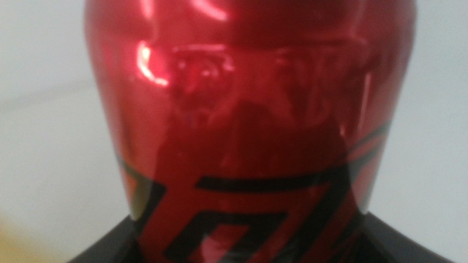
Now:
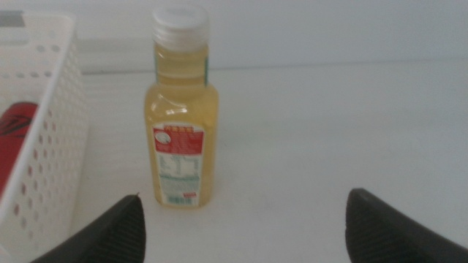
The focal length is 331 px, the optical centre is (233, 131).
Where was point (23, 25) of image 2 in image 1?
out of view
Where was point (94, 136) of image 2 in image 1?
out of view
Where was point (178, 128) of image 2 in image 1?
out of view
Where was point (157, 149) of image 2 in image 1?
out of view
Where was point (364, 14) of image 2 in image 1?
out of view
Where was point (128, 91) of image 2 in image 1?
out of view
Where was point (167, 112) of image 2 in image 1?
out of view
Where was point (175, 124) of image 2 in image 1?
out of view
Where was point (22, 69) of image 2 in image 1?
out of view
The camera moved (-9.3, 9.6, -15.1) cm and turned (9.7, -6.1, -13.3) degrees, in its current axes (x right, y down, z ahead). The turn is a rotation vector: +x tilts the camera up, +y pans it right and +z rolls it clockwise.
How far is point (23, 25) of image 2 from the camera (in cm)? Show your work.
In image 1: out of view, so can't triangulate
Depth by eye ≈ 33.2 cm
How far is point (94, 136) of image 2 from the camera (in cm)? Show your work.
In image 1: out of view, so can't triangulate
Depth by eye ≈ 41.1 cm
